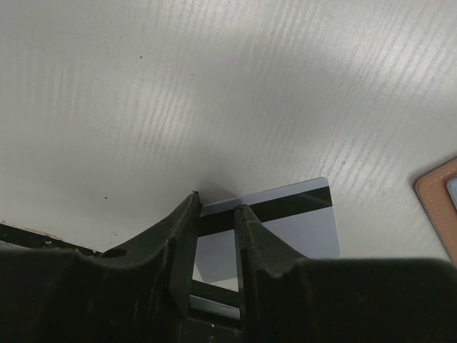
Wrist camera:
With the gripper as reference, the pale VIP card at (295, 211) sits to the right.
